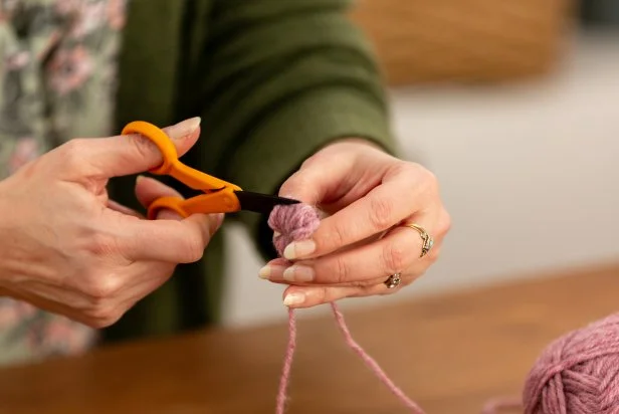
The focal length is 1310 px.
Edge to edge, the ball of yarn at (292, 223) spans 26 mm.
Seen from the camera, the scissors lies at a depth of 685 mm.
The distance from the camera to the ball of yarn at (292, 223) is 659 mm.
